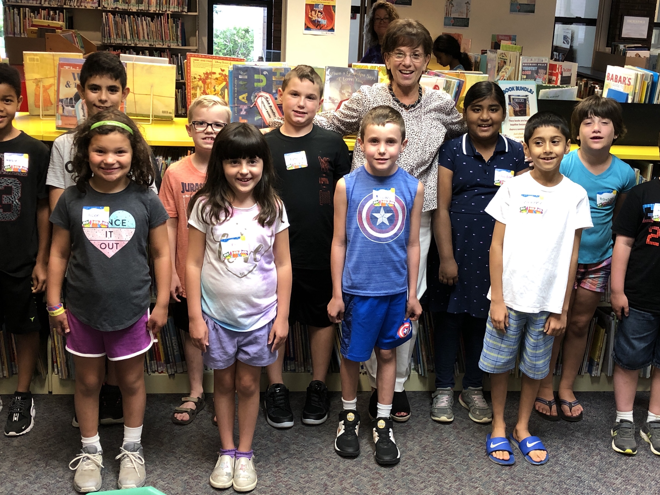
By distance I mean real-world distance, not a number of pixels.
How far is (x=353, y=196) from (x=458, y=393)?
1.17 metres

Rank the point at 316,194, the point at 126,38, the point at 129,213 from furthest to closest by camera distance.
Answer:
the point at 126,38 → the point at 316,194 → the point at 129,213

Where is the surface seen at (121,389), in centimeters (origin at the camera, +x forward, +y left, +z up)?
(245, 71, -48)

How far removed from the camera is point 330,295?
2.78 m

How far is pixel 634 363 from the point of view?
2.75 metres

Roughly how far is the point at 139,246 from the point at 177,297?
0.43m

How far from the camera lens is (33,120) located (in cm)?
301

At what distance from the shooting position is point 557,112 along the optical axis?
3.28m

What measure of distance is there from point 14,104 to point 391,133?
132 centimetres

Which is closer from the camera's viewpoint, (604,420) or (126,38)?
(604,420)

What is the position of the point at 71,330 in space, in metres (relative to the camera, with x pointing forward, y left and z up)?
(2.30, 0.82, -0.26)

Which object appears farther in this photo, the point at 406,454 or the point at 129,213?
the point at 406,454

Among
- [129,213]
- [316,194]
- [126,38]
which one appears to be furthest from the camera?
[126,38]

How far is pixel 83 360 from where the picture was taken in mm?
2325

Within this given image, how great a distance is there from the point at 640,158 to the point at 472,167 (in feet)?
2.82

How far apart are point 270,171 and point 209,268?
371mm

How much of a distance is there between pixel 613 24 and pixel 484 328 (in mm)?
7710

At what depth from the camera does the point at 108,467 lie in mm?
2490

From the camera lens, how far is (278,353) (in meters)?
2.60

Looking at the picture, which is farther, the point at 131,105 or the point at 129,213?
the point at 131,105

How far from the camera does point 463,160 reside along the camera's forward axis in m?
2.73

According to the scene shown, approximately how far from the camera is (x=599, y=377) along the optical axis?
3.23m

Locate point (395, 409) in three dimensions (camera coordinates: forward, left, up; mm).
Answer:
(2905, -265, -654)
